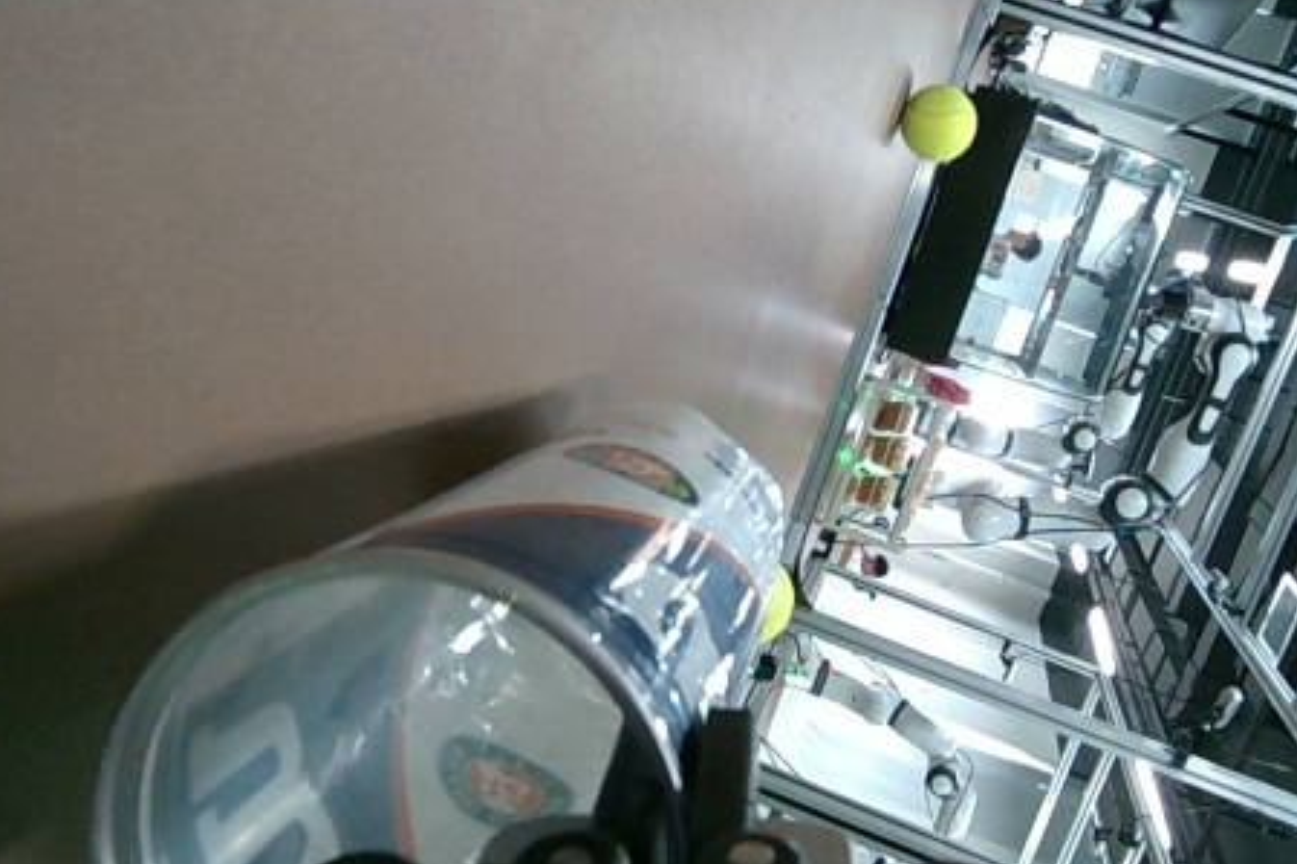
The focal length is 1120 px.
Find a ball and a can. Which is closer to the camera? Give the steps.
Ball: at (937, 117), depth ~ 99.1 cm
Can: at (506, 654), depth ~ 21.5 cm
Depths: 21.5 < 99.1
Closer: can
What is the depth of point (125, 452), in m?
0.140
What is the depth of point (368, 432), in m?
0.205
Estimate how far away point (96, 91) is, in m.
0.115
